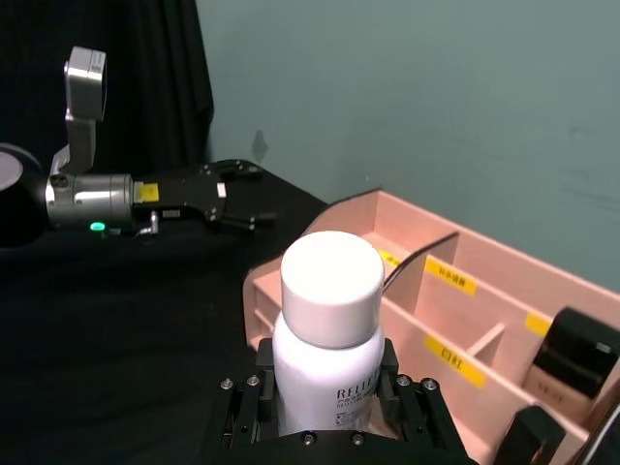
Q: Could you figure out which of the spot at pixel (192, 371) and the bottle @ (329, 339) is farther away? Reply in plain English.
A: The spot at pixel (192, 371) is further away.
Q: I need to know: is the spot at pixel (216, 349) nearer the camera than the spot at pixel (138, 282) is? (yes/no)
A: Yes
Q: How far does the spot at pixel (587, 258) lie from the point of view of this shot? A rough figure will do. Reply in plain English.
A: It's about 0.41 meters away.
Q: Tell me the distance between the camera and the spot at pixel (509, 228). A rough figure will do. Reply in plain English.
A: 0.47 meters or so.
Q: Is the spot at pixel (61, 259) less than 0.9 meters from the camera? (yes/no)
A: Yes
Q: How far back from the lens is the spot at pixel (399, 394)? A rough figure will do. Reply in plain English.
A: Looks like 0.14 meters.
